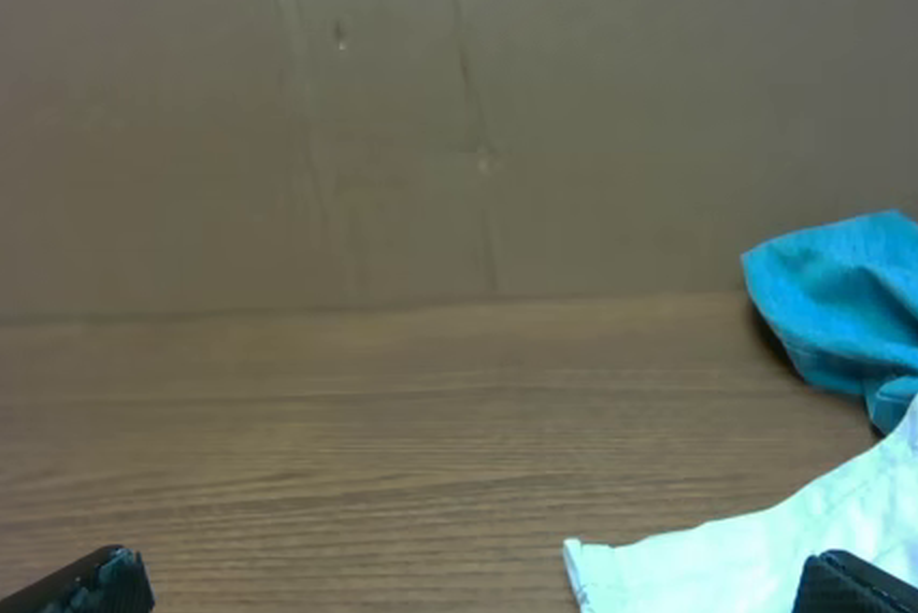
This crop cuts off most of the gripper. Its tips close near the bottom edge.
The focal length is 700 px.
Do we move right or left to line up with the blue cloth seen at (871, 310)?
Right.
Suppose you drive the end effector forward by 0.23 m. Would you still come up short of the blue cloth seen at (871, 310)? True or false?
True.
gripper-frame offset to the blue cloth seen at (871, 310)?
Right 0.254 m / down 0.101 m / forward 0.339 m.
